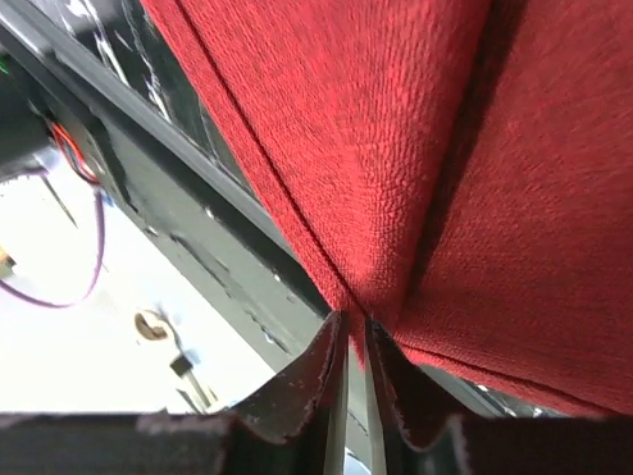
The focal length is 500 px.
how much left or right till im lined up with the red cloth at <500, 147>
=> 26 millimeters right
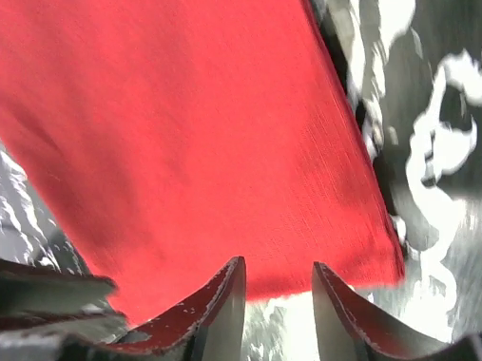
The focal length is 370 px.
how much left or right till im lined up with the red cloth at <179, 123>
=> 54 millimeters left
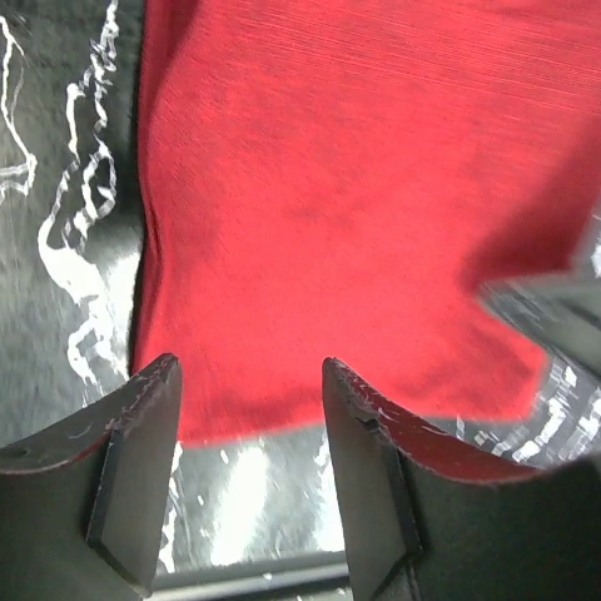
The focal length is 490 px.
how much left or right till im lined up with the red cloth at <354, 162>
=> 44 millimeters right
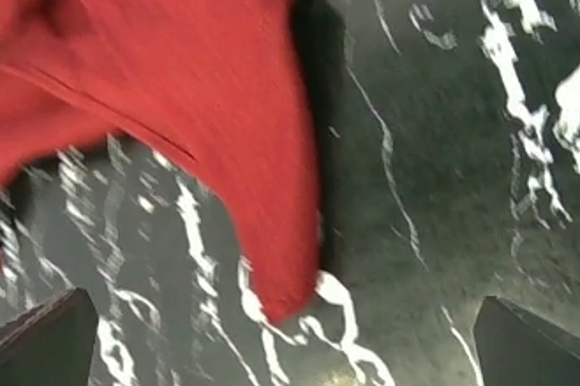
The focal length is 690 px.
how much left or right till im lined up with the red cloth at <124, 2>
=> 87 millimeters left
